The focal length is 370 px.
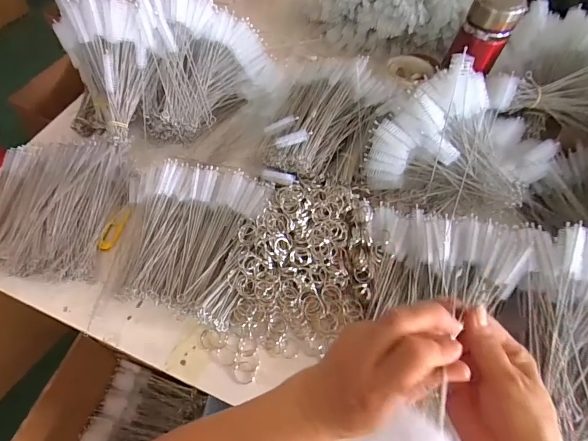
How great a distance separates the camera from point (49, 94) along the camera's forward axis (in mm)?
1125

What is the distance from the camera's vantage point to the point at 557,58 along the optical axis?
0.577 m

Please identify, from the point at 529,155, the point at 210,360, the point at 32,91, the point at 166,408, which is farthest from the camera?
the point at 32,91

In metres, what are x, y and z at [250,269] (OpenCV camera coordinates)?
(-0.058, 0.064, 0.471)

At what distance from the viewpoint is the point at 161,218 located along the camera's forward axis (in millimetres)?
501

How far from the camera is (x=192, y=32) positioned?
1.836ft

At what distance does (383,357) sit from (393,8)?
677 millimetres

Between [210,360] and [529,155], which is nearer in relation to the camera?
[210,360]

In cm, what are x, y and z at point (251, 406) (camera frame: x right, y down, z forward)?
(-3.6, 15.4, 30.0)

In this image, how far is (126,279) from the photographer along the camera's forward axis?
46.9 cm

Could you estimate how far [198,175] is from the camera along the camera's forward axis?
1.727 feet

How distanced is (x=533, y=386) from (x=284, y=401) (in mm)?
176

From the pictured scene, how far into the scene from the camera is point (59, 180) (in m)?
0.515

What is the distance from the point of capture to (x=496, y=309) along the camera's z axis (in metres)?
0.446

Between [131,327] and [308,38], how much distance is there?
2.208 feet

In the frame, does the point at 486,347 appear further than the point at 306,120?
No

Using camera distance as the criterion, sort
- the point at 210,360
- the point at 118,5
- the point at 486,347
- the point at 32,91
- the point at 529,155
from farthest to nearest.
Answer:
the point at 32,91 → the point at 529,155 → the point at 118,5 → the point at 210,360 → the point at 486,347

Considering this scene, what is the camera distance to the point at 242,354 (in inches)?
17.44

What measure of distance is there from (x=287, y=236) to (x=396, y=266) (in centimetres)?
14.5

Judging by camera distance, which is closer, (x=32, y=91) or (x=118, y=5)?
(x=118, y=5)

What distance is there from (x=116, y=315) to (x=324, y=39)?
673 mm

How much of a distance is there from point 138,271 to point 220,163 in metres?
0.228

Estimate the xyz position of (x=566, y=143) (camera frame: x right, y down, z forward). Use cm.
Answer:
(39.6, -11.3, 57.4)
